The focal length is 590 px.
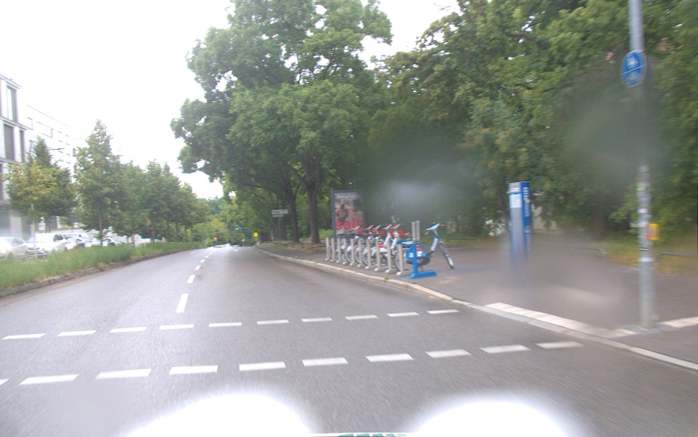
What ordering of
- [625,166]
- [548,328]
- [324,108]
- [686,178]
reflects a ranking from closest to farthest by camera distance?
[548,328] → [686,178] → [625,166] → [324,108]

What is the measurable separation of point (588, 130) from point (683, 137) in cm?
704

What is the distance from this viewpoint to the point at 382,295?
11.6 metres

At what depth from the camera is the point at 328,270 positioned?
18.5 metres

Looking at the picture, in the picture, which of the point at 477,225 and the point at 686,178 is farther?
the point at 477,225

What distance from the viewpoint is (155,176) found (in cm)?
4720

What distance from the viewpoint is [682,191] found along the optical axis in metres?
13.7

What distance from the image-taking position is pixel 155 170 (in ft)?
155

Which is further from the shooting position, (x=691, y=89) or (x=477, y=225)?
(x=477, y=225)

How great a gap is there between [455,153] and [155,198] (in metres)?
31.4

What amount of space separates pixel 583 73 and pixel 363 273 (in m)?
8.27

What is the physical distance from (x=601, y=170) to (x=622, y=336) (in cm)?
1252

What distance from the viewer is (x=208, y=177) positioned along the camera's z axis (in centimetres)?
4627

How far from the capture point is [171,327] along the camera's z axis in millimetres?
8712

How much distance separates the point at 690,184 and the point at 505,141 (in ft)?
15.8

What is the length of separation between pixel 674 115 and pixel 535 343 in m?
7.65

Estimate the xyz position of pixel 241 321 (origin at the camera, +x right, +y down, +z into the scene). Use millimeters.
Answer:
(-1744, 1567, 9085)

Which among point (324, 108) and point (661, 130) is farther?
point (324, 108)

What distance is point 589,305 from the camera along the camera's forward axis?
8.93m

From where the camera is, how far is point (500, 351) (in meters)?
6.59

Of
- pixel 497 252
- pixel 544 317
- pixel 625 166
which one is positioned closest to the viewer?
pixel 544 317

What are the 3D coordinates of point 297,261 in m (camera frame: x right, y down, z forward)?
(-2.32, 1.80, 23.95)

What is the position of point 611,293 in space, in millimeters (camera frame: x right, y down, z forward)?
(4197, 1220, 9597)
